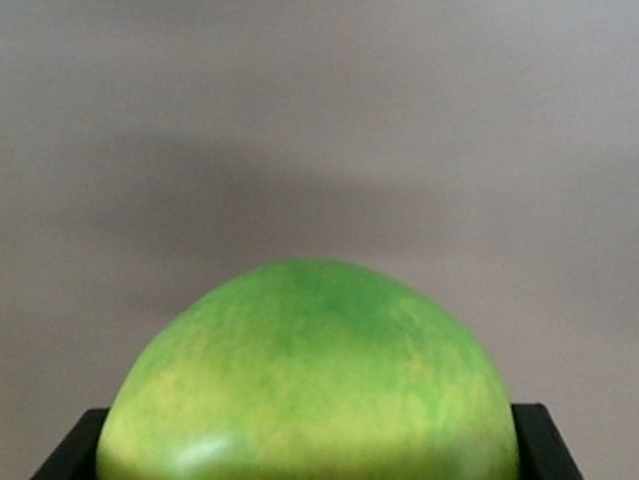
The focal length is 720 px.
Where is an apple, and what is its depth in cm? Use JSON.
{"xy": [309, 442], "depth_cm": 11.3}
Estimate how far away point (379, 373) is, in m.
0.119
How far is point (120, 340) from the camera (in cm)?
32.4
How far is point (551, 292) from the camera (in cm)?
30.3
